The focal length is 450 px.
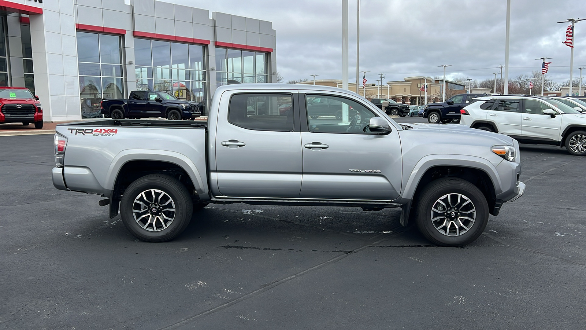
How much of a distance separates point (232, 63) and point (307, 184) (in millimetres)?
36760

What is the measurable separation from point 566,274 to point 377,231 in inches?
86.2

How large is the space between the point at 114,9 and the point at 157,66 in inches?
206

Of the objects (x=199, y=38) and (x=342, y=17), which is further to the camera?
(x=199, y=38)

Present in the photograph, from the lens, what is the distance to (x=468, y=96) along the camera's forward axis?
26625 mm

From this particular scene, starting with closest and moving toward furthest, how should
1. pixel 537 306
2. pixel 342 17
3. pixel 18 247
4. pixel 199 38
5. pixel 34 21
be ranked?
pixel 537 306 → pixel 18 247 → pixel 342 17 → pixel 34 21 → pixel 199 38

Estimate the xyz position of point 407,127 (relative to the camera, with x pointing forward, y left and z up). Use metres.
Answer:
(5.79, -1.46, 0.48)

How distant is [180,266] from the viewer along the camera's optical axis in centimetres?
469

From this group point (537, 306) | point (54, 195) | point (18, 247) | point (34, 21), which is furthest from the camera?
point (34, 21)

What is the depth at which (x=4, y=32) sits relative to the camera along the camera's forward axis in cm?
2853

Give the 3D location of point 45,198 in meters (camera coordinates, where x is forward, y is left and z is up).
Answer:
(7.73, 4.23, -0.57)

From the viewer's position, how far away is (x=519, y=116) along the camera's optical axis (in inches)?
557

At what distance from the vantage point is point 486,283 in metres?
4.27

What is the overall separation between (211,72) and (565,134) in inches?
1170

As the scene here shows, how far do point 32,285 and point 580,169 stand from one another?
11782mm

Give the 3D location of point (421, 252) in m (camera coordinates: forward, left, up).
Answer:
(5.14, -1.45, -0.99)

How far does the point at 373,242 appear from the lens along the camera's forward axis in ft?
18.0

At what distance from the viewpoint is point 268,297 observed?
3.95 meters

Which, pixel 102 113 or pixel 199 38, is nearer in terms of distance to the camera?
pixel 102 113

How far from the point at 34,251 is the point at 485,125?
1367 cm

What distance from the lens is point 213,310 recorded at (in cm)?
370

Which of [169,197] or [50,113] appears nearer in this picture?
[169,197]

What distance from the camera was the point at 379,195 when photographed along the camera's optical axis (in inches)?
209
